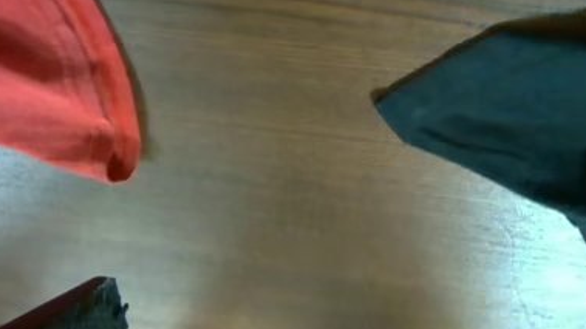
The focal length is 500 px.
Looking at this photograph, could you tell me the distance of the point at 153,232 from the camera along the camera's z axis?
0.36 m

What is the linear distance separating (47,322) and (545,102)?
24.1 centimetres

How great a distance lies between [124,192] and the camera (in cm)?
34.9

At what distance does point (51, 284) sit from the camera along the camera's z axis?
416 millimetres

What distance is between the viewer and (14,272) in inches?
16.43

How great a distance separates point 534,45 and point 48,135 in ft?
0.95

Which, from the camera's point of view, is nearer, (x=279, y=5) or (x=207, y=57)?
(x=279, y=5)

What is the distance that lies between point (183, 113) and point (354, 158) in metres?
0.10

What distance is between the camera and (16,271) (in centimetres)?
41.7

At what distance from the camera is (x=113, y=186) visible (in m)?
0.35

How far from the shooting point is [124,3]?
27.6 centimetres

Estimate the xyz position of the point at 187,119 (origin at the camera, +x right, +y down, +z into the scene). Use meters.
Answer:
(-0.061, -0.027, 0.307)

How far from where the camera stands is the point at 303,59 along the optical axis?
0.27 meters

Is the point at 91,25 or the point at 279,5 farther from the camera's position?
the point at 91,25

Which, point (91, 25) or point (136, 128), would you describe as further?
point (136, 128)

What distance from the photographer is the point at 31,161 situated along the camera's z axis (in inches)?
13.88

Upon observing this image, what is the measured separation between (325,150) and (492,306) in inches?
6.28

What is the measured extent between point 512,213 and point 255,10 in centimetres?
19.0

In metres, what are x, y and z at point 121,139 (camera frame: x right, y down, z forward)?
(-0.104, -0.016, 0.325)

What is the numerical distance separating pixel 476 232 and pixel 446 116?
3.29 inches

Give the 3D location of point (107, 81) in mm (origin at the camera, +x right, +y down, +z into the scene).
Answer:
(-107, -49, 304)

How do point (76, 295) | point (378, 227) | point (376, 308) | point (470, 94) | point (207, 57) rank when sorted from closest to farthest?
point (76, 295) → point (470, 94) → point (207, 57) → point (378, 227) → point (376, 308)

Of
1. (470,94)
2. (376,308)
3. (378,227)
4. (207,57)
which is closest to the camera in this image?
(470,94)
